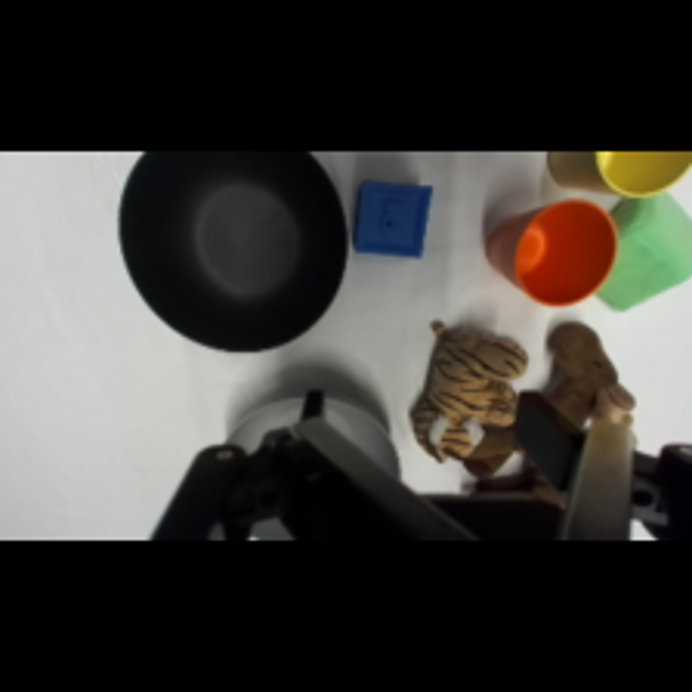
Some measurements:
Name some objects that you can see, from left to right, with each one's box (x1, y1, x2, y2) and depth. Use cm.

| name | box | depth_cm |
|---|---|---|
| black bowl | [120, 151, 349, 352] | 35.3 |
| blue block | [355, 182, 432, 260] | 30.4 |
| tiger plush toy | [414, 321, 528, 463] | 34.5 |
| orange cup | [488, 201, 618, 306] | 33.9 |
| green plastic block | [599, 195, 692, 312] | 31.8 |

